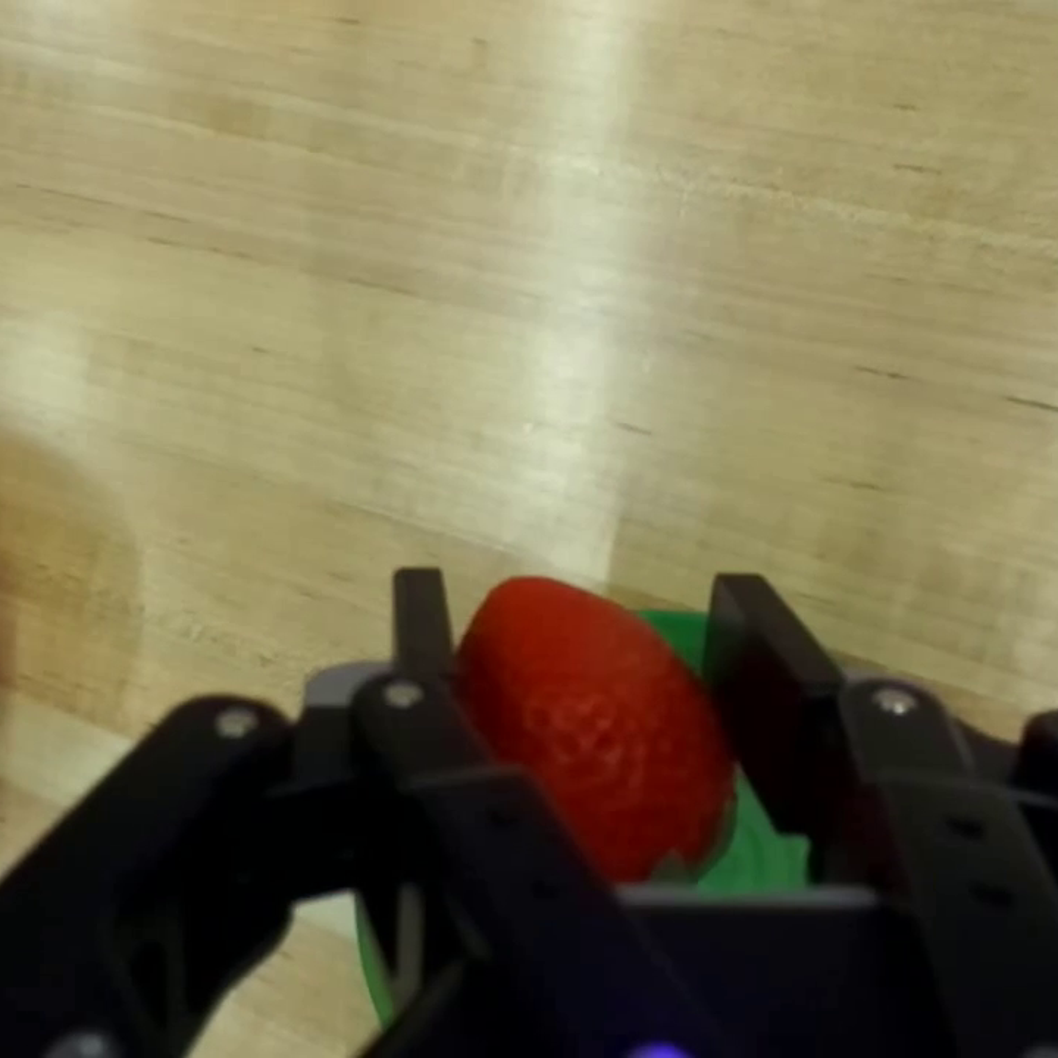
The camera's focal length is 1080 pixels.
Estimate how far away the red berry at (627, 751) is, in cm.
15.8
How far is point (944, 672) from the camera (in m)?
0.22
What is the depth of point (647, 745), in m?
0.14
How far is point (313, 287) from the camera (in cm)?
26.5
